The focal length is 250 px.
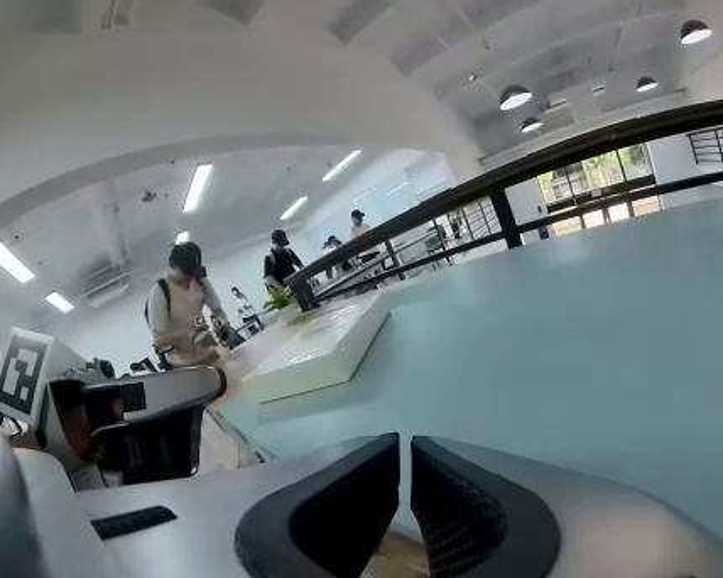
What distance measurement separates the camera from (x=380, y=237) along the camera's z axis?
1.073 metres

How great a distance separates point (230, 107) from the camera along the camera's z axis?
151.3 centimetres

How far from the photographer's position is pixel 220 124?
1455 millimetres

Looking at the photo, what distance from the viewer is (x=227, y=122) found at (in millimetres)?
1491
